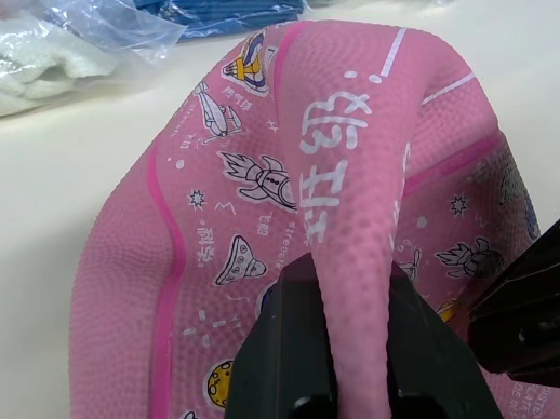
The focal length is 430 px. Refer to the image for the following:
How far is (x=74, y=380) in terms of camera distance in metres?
0.110

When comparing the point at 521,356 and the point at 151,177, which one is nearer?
the point at 521,356

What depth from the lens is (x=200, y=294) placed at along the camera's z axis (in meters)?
0.114

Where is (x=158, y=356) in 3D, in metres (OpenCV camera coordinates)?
(-0.029, 0.036, 0.102)

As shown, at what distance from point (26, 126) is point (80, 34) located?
0.081 metres

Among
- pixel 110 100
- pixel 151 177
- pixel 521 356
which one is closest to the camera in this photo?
pixel 521 356

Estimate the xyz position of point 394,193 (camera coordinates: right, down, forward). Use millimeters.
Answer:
(18, -2, 67)

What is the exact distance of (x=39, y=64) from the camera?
30.8cm

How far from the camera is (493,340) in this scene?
10.6cm

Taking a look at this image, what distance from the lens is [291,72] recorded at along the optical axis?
8.5 centimetres

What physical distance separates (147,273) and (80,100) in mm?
277

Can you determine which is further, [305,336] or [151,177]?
[151,177]

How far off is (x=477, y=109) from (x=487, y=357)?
0.066m

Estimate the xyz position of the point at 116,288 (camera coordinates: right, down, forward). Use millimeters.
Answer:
(-45, 22, 118)

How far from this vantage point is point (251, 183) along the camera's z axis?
0.126 meters

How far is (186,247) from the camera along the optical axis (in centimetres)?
12.3

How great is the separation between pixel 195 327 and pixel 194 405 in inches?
0.77

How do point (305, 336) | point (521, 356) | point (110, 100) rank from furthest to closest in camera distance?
point (110, 100) > point (521, 356) > point (305, 336)

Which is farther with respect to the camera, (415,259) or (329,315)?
(415,259)

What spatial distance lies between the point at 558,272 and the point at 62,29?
351 mm

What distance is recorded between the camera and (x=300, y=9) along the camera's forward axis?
17.66 inches

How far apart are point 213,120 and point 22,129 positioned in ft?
0.837

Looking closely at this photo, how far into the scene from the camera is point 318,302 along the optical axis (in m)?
0.065
